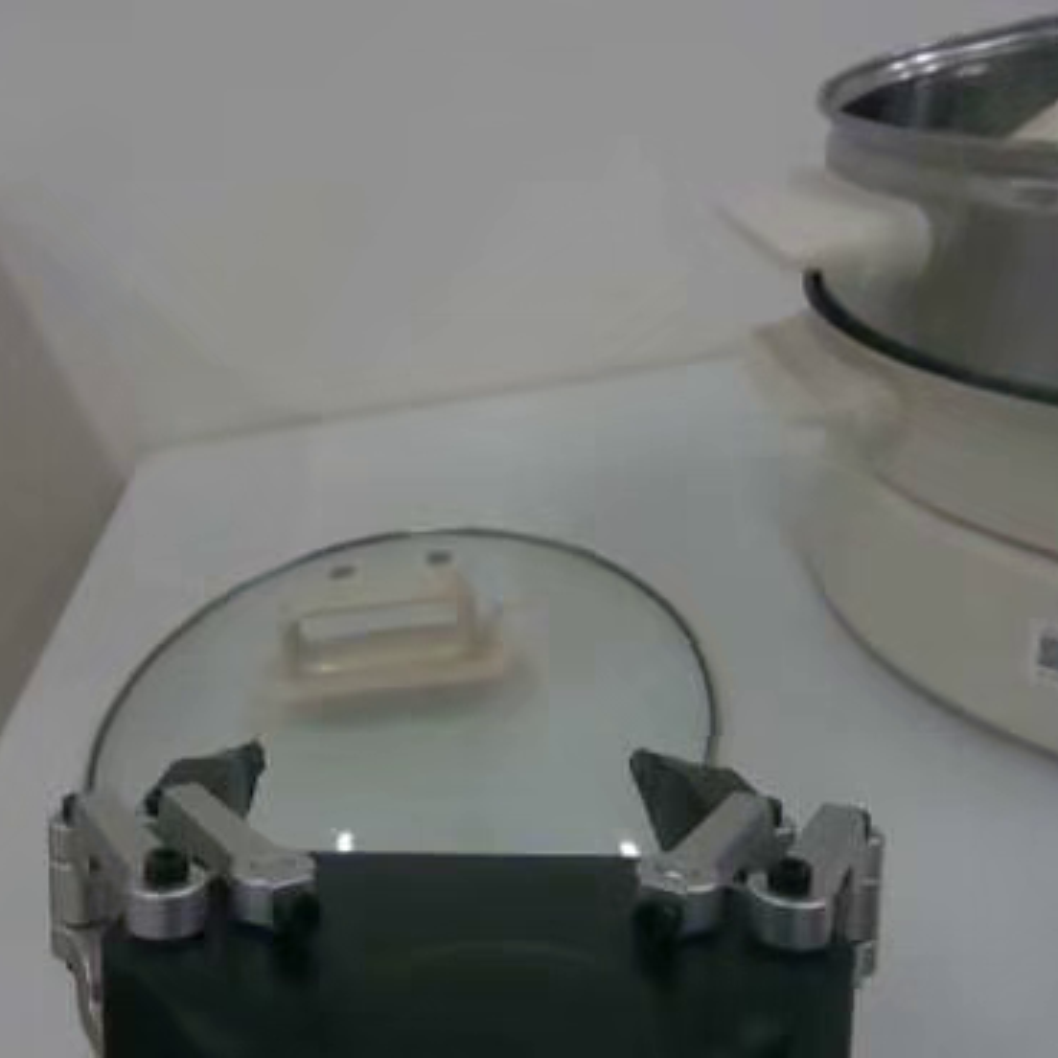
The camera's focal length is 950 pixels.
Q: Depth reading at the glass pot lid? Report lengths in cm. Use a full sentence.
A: Looking through the camera, the glass pot lid is about 43.4 cm away.
